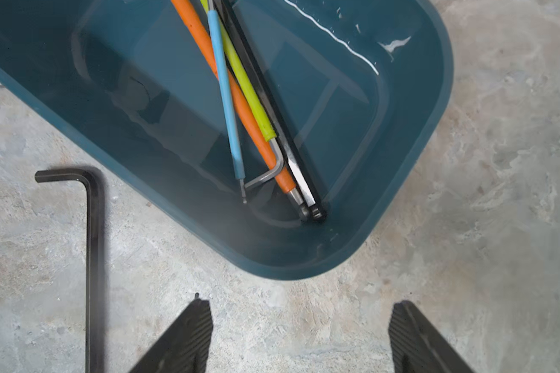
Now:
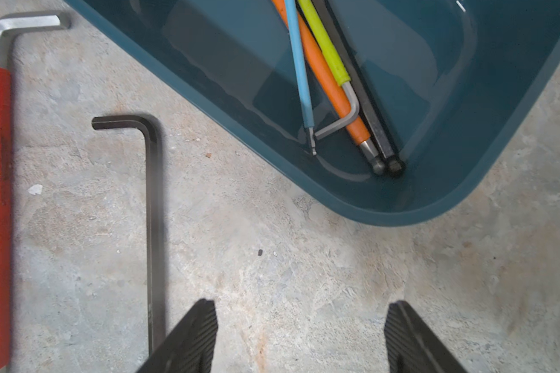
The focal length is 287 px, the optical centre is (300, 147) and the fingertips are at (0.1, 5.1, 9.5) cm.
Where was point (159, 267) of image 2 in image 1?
[97, 314]
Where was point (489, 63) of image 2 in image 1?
[395, 121]
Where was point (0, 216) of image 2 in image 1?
out of view
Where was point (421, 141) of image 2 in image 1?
[343, 187]
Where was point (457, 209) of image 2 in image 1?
[377, 249]
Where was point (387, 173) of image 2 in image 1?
[311, 220]
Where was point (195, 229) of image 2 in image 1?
[135, 274]
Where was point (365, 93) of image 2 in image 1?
[290, 147]
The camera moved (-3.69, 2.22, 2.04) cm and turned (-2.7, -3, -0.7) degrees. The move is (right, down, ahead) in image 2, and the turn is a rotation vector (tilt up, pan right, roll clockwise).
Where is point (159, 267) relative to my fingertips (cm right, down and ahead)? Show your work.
Match in image 1: (97, 314)
Lens distortion: small
Corrected for the turn = (97, 314) rotated by (2.7, 3, 0.7) degrees = (122, 289)
Parallax in x = 122 − 159 = -37 px
Pixels from centre = 122 − 300 = -178 px
Depth = (focal length × move right − pixels from centre × move ahead) ÷ parallax = (287 × (-3.69) − (-178) × 2.04) ÷ (-37) = (-1059.03 − (-363.12)) ÷ (-37) = -695.91 ÷ (-37) = 18.8 cm
Right of the camera ≈ -9.2 cm
Down from the camera ≈ 7.3 cm
Offset = (right, down, depth) − fingertips = (-9.2, 7.3, 18.8) − (0.1, 5.1, 9.5) = (-9.3, 2.2, 9.3) cm
Between the fingers? no
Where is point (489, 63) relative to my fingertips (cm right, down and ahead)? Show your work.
Match in image 1: (395, 121)
Lens distortion: small
Corrected for the turn = (395, 121) rotated by (2.7, 3, 0.7) degrees = (413, 108)
Parallax in x = 413 − 489 = -76 px
Pixels from centre = 413 − 300 = 113 px
Depth = (focal length × move right − pixels from centre × move ahead) ÷ parallax = (287 × (-3.69) − 113 × 2.04) ÷ (-76) = (-1059.03 − 230.52) ÷ (-76) = -1289.55 ÷ (-76) = 17.0 cm
Right of the camera ≈ 11.2 cm
Down from the camera ≈ -4.6 cm
Offset = (right, down, depth) − fingertips = (11.2, -4.6, 17.0) − (0.1, 5.1, 9.5) = (11.1, -9.7, 7.5) cm
Between the fingers? no
